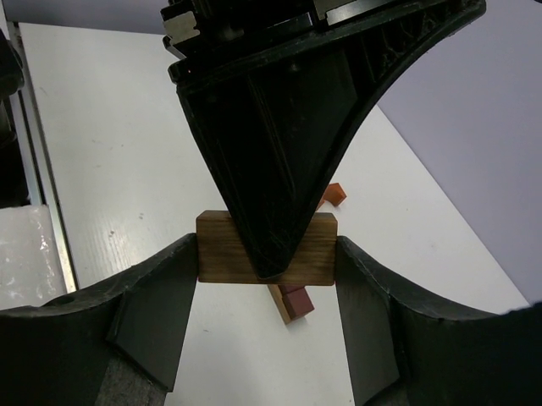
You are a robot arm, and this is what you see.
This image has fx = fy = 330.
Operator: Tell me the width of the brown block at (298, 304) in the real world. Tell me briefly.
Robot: About 31mm.
